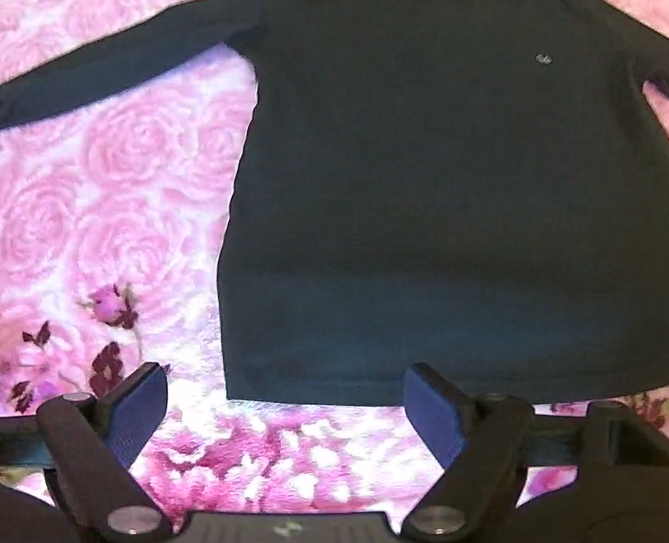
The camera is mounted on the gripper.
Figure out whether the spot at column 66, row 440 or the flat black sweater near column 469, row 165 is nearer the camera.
The spot at column 66, row 440.
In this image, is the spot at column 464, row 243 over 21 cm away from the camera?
Yes.
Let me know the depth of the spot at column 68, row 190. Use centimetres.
47.4 cm.
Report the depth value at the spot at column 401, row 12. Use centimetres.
57.8 cm.
